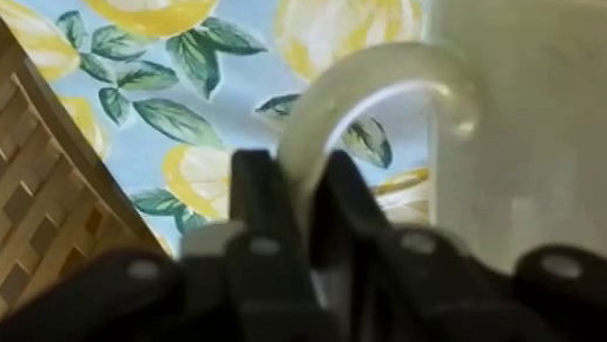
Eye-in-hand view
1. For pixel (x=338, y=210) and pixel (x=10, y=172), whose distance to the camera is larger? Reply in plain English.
Pixel (x=10, y=172) is farther.
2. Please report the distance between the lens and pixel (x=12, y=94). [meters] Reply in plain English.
The depth is 0.906 meters.
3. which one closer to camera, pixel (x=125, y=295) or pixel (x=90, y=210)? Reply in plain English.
Pixel (x=125, y=295), I think.
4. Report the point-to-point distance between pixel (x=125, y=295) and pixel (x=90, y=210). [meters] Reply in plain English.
Roughly 0.981 meters in a straight line.
